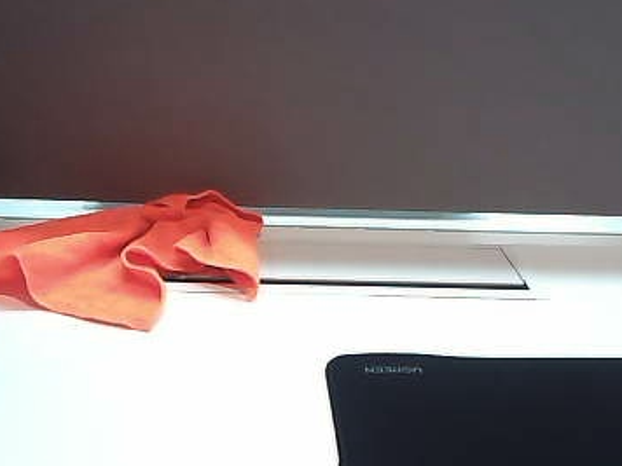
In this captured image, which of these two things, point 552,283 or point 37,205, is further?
point 37,205

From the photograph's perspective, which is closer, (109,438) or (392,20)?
(109,438)

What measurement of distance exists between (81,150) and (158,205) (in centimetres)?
8.3

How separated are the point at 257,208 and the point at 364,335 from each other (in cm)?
22.9

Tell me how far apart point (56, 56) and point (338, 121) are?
0.238 metres

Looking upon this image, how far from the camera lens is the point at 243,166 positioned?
709 mm

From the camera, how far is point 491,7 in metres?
0.665

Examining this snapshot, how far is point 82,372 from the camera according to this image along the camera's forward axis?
18.74 inches

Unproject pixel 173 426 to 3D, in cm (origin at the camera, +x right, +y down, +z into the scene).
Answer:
(-7.4, 10.5, 42.5)

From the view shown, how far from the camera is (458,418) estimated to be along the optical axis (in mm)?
438

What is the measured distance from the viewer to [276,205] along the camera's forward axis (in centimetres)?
72.4

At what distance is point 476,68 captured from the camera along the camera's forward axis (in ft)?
2.240

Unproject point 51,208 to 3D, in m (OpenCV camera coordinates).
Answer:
(-0.232, -0.021, 0.719)

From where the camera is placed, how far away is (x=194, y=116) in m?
0.691

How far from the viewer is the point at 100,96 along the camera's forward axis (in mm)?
683

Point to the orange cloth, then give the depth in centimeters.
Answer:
(105, 259), 60.9 centimeters

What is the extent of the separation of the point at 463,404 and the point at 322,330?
0.408 ft

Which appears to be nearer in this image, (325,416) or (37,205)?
(325,416)
